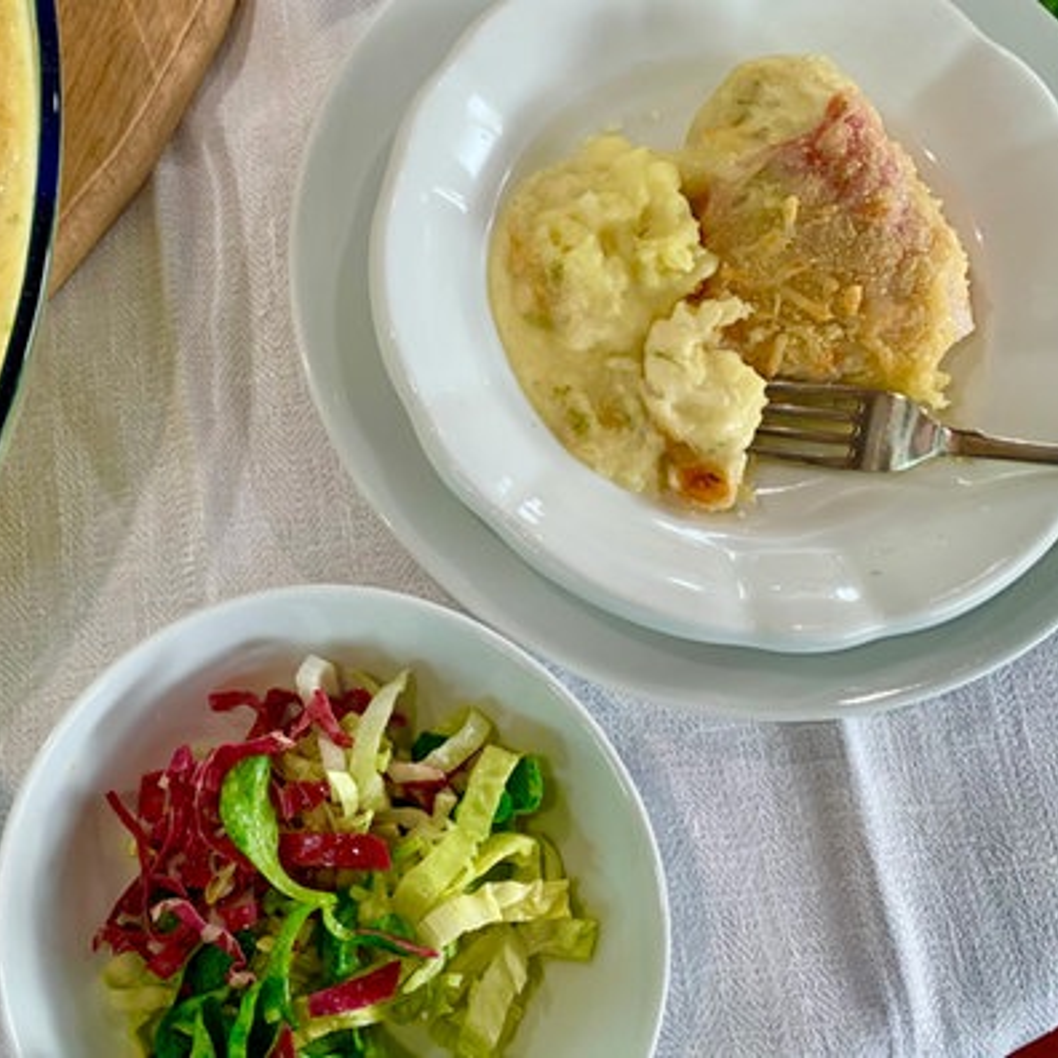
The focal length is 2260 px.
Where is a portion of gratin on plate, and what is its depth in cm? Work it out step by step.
Pixel: (725, 276)
Opposite edges: (516, 372), (928, 191)
Apparent size = sqrt((928 - 516)^2 + (372 - 191)^2) = 450 px
True size: about 13.2 cm
Distance from the camera = focal length * true size / apparent size = 2260 * 13.2 / 450 = 66.3 cm
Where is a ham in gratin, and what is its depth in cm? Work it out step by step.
Pixel: (824, 231)
Opposite edges: (733, 70), (931, 404)
Apparent size = sqrt((931 - 733)^2 + (404 - 70)^2) = 388 px
True size: about 11.4 cm
Distance from the camera = focal length * true size / apparent size = 2260 * 11.4 / 388 = 66.4 cm
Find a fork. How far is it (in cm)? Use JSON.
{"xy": [904, 434], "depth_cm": 66.7}
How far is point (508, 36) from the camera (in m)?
0.676
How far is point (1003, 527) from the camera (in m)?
0.654
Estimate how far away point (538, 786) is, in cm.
66.6
